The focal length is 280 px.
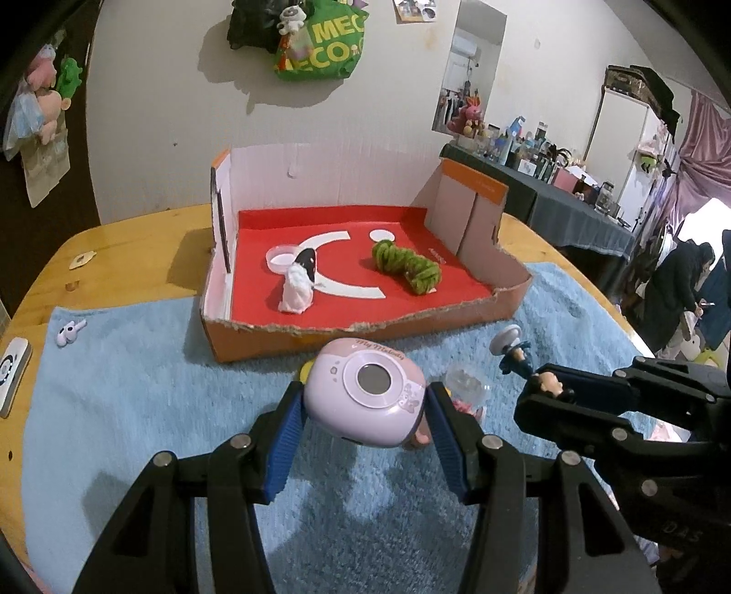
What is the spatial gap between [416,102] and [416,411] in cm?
141.8

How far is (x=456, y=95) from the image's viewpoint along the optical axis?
1029 mm

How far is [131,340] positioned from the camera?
17.5 centimetres

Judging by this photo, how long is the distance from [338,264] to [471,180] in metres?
0.187

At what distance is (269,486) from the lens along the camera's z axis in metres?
0.065

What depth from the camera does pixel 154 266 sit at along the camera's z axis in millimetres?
257

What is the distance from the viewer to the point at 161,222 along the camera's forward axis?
335 millimetres

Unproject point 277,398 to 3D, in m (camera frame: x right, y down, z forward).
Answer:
(-0.058, 0.053, 0.172)

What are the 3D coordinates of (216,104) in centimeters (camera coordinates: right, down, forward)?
(-63.8, -90.6, 80.8)

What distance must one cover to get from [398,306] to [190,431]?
192 mm

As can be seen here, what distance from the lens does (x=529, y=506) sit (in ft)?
0.418

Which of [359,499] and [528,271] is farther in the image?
[528,271]

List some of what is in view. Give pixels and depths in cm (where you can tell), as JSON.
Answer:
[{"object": "clear capsule", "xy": [466, 384]}, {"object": "cluttered dark table", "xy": [571, 201]}, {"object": "white lid", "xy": [280, 257], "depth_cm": 27.9}, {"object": "blue towel", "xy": [137, 411], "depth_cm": 13.7}, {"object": "torn cardboard box", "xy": [366, 329], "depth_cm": 17.2}]

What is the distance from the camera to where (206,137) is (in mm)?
899

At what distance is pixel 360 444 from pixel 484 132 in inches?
58.64

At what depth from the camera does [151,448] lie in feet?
0.404

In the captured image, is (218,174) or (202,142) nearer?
(218,174)

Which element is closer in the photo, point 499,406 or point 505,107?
point 499,406
